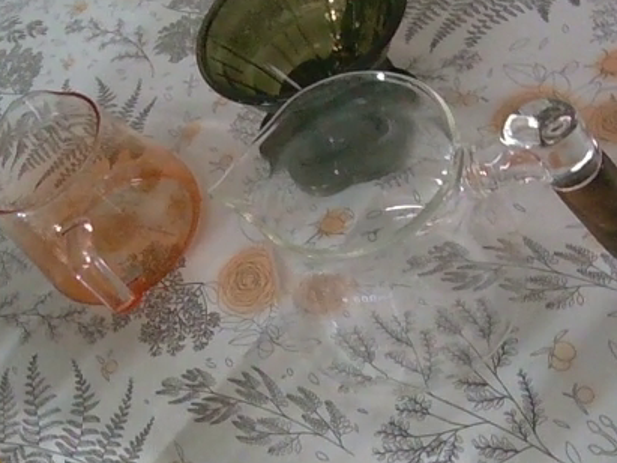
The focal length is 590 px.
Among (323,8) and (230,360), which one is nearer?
(230,360)

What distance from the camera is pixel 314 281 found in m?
0.307

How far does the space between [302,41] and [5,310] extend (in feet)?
0.807

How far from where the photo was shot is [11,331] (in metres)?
0.360

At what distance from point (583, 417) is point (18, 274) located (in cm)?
33.9

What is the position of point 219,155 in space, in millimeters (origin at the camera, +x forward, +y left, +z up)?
(376, 55, 47)

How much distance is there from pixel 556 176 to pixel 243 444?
0.603ft

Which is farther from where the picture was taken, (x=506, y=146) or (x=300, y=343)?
(x=300, y=343)

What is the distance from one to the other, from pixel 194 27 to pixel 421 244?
0.861 ft

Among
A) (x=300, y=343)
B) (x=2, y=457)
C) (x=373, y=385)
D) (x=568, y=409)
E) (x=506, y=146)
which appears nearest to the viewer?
(x=506, y=146)

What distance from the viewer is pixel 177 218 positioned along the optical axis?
1.159 feet

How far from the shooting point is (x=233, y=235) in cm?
34.0

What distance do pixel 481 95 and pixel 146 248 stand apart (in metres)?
0.208

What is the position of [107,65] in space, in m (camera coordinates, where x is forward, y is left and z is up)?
(0.464, 0.154, 0.126)

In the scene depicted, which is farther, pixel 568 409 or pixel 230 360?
pixel 230 360

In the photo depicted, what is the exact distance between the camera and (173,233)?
348mm

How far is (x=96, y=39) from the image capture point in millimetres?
486

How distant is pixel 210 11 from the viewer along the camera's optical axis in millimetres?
310

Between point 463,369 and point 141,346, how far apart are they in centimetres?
17.4

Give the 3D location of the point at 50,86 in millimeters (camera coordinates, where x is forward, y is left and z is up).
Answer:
(475, 203, 113)

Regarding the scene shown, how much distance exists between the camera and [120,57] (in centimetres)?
46.3

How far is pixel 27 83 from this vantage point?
487 millimetres

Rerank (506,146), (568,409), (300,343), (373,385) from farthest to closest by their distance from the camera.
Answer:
(300,343) → (373,385) → (568,409) → (506,146)
